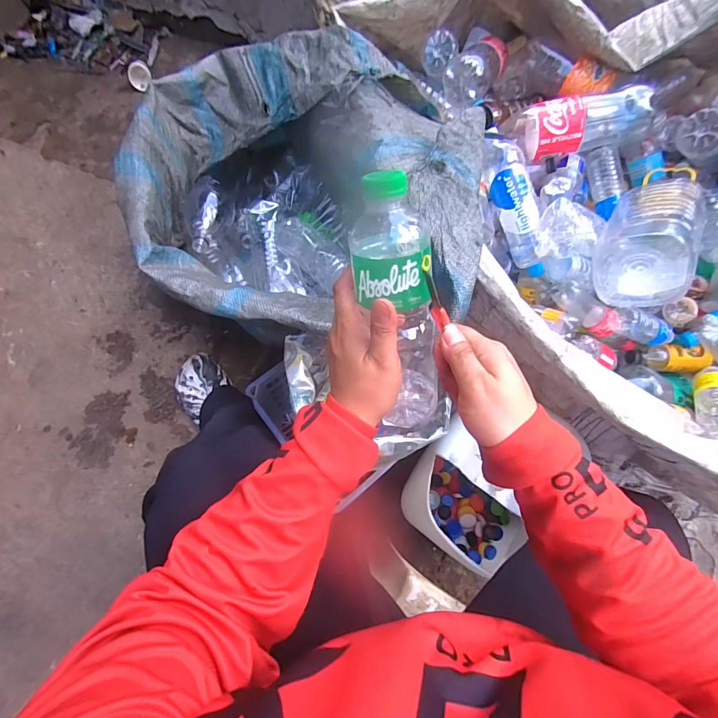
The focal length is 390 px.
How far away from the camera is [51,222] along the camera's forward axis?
955 mm

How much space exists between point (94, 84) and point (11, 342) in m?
1.143

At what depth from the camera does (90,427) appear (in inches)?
30.65

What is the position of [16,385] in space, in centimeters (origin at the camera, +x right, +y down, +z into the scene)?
(-71.7, 5.5, 80.9)

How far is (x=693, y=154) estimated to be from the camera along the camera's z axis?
2.274ft

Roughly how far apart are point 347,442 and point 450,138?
51.8 centimetres

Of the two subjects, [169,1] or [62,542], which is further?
[169,1]

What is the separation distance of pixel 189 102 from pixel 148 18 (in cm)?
106.1

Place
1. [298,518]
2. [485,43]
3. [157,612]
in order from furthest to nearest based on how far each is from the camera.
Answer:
[485,43]
[298,518]
[157,612]

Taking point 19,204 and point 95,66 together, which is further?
point 95,66

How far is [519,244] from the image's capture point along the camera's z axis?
2.678 ft

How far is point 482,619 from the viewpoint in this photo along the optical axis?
0.299 meters

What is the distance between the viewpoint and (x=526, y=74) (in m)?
0.833

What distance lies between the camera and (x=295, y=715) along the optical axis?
0.188 m

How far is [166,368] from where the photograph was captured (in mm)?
841

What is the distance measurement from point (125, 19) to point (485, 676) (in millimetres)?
2084

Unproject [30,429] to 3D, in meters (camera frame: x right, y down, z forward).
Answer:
(-0.662, 0.141, 0.777)

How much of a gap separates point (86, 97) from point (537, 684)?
6.383ft

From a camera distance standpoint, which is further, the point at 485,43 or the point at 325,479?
the point at 485,43

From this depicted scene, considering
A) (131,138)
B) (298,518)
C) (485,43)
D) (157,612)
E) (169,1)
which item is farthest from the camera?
(169,1)

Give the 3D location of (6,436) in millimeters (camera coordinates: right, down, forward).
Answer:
(-700, 153, 768)

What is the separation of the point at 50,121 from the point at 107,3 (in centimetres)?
48.7

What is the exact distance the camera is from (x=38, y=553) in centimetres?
68.1
